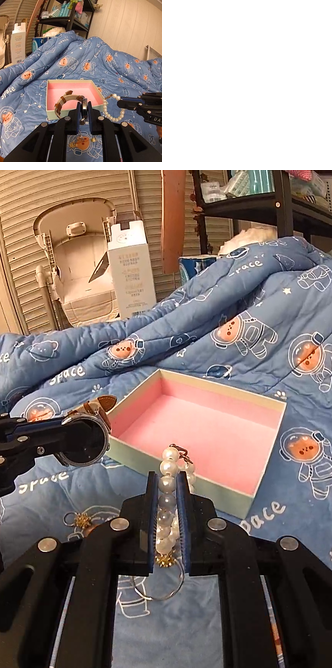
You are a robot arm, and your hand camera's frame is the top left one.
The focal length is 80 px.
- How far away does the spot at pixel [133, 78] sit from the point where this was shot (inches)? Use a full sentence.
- The distance from the camera to the spot at pixel [133, 78] is 21.3 in.
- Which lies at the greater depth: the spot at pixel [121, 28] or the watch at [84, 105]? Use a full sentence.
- Between the spot at pixel [121, 28] and the watch at [84, 105], the more distant from the lens is the spot at pixel [121, 28].
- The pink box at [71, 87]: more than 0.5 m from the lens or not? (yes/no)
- No
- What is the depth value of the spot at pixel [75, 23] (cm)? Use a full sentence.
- From the viewpoint of this photo, the spot at pixel [75, 23] is 66.1 cm away.
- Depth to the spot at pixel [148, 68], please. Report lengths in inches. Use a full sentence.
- The spot at pixel [148, 68] is at a depth of 21.8 in.
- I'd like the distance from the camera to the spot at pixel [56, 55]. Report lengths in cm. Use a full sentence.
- The camera is separated from the spot at pixel [56, 55] by 38.3 cm.
